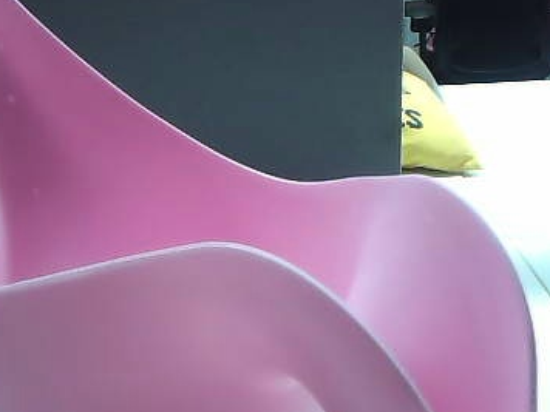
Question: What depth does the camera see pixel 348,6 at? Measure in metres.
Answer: 0.566

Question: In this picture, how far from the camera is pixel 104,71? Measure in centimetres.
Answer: 58.9

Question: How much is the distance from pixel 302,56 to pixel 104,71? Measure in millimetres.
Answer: 166

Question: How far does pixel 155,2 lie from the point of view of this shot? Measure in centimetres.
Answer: 56.8

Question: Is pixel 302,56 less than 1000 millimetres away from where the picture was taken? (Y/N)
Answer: Y

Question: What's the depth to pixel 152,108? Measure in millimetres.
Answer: 598

